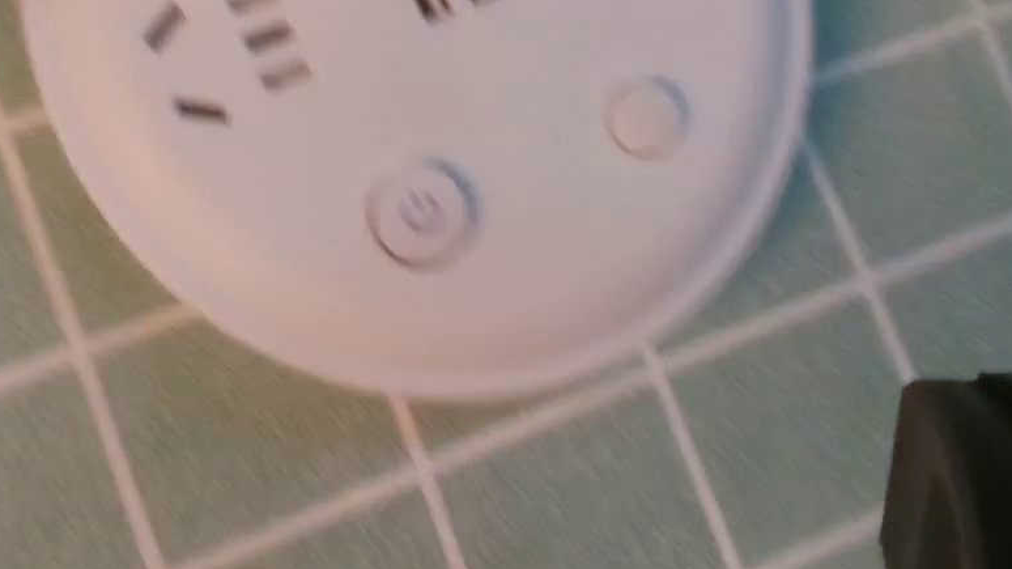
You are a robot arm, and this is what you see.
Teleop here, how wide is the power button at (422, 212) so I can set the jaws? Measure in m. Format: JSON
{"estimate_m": 0.015}
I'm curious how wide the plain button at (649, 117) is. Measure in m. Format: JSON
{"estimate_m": 0.012}
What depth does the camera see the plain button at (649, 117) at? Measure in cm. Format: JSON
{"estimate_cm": 18.7}
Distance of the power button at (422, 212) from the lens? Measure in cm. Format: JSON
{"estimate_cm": 17.6}
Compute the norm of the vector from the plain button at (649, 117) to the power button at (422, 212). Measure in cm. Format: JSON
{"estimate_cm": 3.9}
